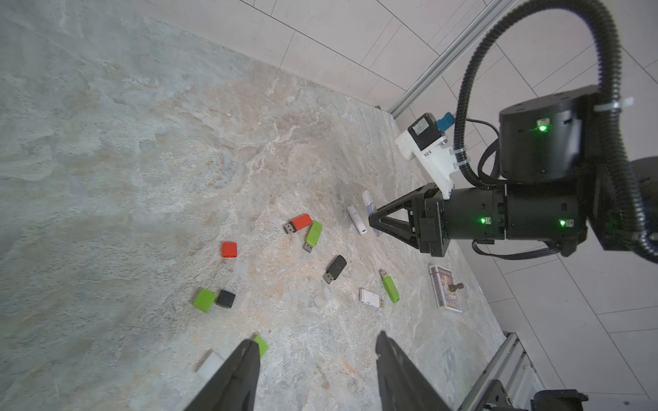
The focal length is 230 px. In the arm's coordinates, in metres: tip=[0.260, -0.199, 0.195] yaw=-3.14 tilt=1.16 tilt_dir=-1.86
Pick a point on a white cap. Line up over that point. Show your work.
White cap: at (210, 364)
Where the gripper would land: (214, 369)
Error right in the image ~ -0.006 m
Error up in the image ~ 0.003 m
Image right, in the arm's axes = (cos(yaw), sin(yaw)) = (cos(-3.14), sin(-3.14)) = (-1.000, -0.002)
Image up, in the arm's axes = (-sin(yaw), cos(yaw)) = (0.002, -1.000)
Move = error right * image right + error up * image up = -0.006 * (-1.000, -0.002) + 0.003 * (0.002, -1.000) = (0.006, -0.003) m
New position = tip + move = (0.260, -0.199) + (0.006, -0.003) = (0.266, -0.202) m
Distance to move = sqrt(0.006**2 + (-0.003)**2) = 0.007 m
Lined up before the move (within 0.02 m)? 0.007 < 0.02, so yes
